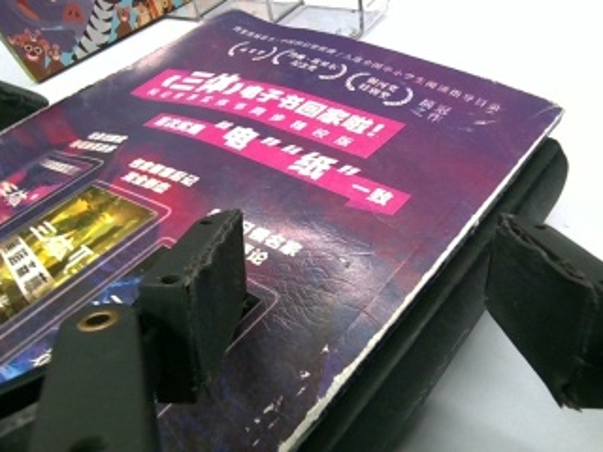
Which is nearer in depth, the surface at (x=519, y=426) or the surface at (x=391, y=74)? the surface at (x=519, y=426)
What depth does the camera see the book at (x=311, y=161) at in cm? ~13.5 centimeters
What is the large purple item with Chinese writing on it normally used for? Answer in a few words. Reading
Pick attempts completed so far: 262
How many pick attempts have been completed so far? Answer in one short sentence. 262 pick attempts have been completed so far.
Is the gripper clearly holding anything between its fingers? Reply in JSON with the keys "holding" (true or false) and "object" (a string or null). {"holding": false, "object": null}
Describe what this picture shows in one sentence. A worn purple book with Chinese text and pink banners lies on a white surface, with black gripper fingers in the foreground and a colourful illustrated item behind it.
